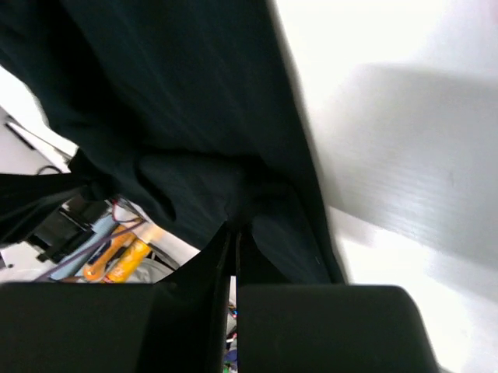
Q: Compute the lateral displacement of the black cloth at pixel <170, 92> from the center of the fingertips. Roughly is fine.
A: Left 3 centimetres.
